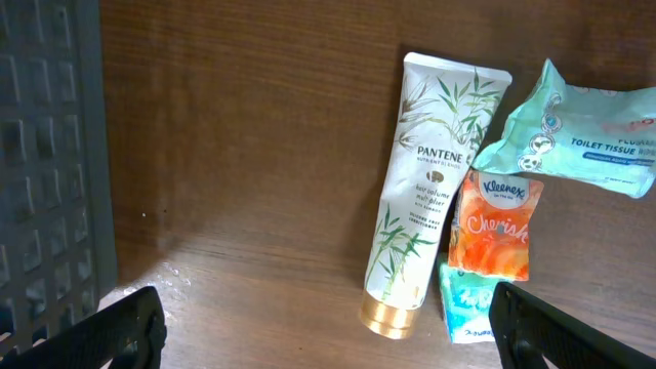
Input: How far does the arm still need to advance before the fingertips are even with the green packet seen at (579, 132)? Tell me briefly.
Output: 13.3 centimetres or so.
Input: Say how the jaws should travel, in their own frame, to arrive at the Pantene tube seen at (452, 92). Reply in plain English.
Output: 8.8 centimetres to the right, 2.8 centimetres up and 16.8 centimetres forward from the fingertips.
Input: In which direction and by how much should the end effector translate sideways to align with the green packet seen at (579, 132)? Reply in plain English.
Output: Roughly 16.0 centimetres to the right for the green packet seen at (579, 132).
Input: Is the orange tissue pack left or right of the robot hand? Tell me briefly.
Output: I'm going with right.
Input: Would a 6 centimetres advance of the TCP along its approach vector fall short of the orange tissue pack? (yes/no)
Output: yes
